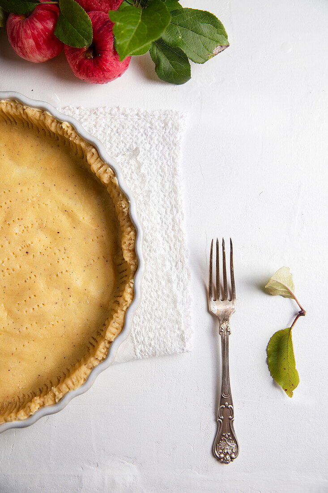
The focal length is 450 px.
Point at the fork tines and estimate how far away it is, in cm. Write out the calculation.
Position in the image: (224, 274)
Endpoints: (222, 238), (222, 300)
Apparent size = 300 - 238 = 62 px
Actual size ≈ 5.4 cm
Distance = focal length · actual size / apparent size = 450 · 5.4 / 62 = 39.2 cm
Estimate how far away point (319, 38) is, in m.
0.42
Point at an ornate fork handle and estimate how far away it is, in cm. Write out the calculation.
Position in the image: (225, 405)
Endpoints: (224, 321), (225, 463)
Apparent size = √((225 - 224)² + (463 - 321)²) = 142 px
Actual size ≈ 12.3 cm
Distance = focal length · actual size / apparent size = 450 · 12.3 / 142 = 39.0 cm
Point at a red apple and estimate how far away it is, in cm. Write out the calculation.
Position in the image: (97, 54)
Endpoints: (94, 83), (102, 11)
Apparent size = √((102 - 94)² + (83 - 11)²) = 72 px
Actual size ≈ 5.9 cm
Distance = focal length · actual size / apparent size = 450 · 5.9 / 72 = 36.9 cm
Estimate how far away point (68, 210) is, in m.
0.36
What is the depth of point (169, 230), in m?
0.39
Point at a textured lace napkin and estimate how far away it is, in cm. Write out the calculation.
Position in the image: (157, 218)
Endpoints: (135, 110), (171, 353)
Apparent size = √((171 - 135)² + (353 - 110)²) = 246 px
Actual size ≈ 21.4 cm
Distance = focal length · actual size / apparent size = 450 · 21.4 / 246 = 39.1 cm
